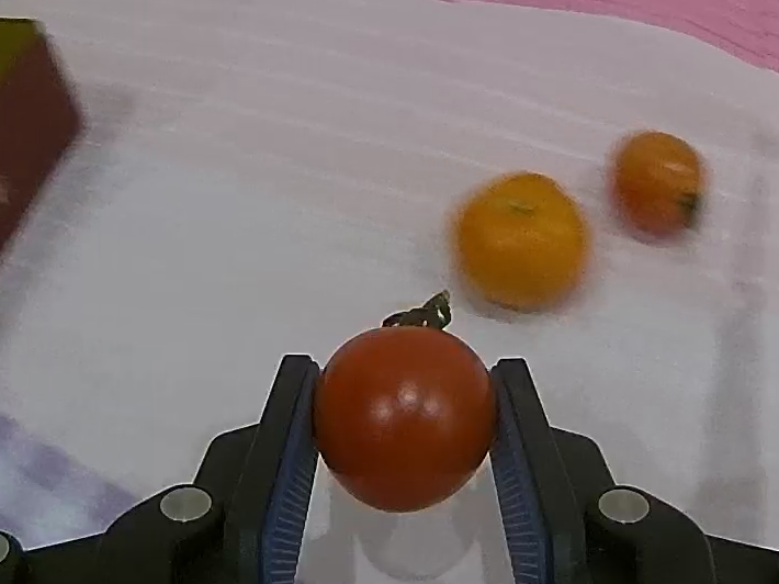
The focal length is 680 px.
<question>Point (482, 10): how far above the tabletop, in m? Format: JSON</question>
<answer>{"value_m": 0.000}</answer>
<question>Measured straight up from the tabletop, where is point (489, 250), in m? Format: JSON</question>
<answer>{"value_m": 0.023}</answer>
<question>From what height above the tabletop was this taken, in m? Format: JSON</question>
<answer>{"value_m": 0.173}</answer>
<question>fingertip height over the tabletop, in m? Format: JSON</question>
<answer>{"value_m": 0.051}</answer>
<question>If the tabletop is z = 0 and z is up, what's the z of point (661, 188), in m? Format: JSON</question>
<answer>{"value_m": 0.019}</answer>
